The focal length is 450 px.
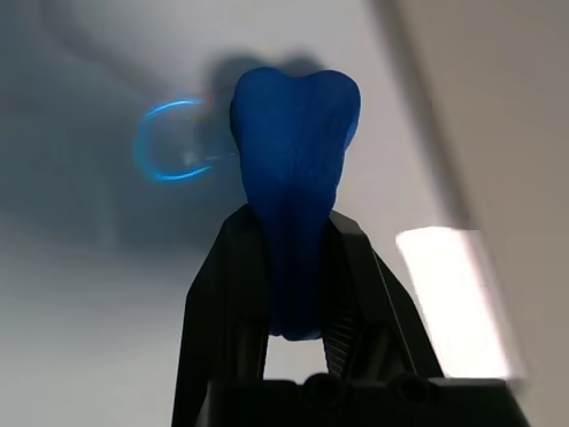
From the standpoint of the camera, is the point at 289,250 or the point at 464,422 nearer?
the point at 464,422

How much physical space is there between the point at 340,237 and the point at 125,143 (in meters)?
0.094

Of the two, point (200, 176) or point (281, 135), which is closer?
point (281, 135)

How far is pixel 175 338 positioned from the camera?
7.40 inches

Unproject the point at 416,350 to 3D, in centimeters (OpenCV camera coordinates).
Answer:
(2.5, 2.6, 8.6)

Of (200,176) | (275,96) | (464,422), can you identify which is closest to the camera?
(464,422)

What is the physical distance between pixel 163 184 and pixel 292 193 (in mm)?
71

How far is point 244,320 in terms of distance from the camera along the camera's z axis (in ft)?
0.285

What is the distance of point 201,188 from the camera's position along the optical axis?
0.173 meters

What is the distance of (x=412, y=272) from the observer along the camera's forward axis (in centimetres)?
21.0

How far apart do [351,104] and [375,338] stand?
65 mm

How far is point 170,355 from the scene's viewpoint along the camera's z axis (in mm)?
190

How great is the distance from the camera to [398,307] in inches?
3.71

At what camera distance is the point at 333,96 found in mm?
125

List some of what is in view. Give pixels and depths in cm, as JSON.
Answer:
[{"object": "blue eraser", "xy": [293, 164], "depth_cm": 11.9}]

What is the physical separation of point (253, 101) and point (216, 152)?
0.052 m

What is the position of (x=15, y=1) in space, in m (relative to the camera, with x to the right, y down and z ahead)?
(-0.087, -0.068, 0.141)

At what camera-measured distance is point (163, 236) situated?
0.176 m
